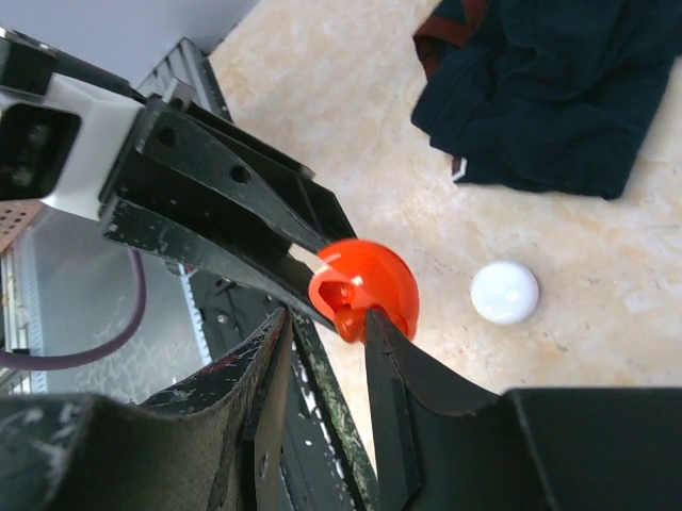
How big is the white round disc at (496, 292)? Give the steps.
True size ≈ 4.9 cm
Edges: (470, 292), (538, 292)
Apparent size = 538 − 470 = 68 px
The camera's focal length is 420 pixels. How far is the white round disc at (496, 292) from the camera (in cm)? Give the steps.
Distance = focal length × true size ÷ apparent size = 420 × 4.9 ÷ 68 = 30.3 cm
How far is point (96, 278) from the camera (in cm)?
63.8
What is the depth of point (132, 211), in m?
0.177
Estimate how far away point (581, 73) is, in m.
0.285
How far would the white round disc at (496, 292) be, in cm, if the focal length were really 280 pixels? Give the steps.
Distance = focal length × true size ÷ apparent size = 280 × 4.9 ÷ 68 = 20.2 cm
